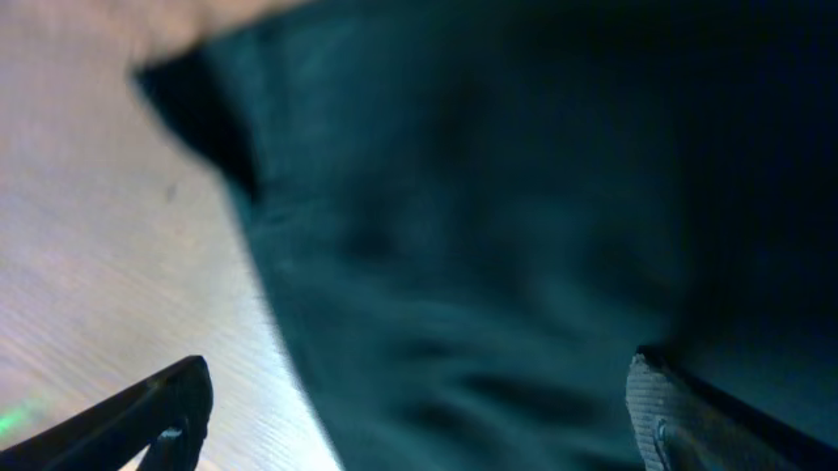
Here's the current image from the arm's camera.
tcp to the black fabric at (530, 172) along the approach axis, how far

Looks like 3.4 cm.

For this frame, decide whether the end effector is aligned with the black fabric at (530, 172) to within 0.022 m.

nope

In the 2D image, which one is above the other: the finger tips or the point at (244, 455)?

In the 2D image, the finger tips are above the point at (244, 455).

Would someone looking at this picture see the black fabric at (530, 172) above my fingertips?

Yep.

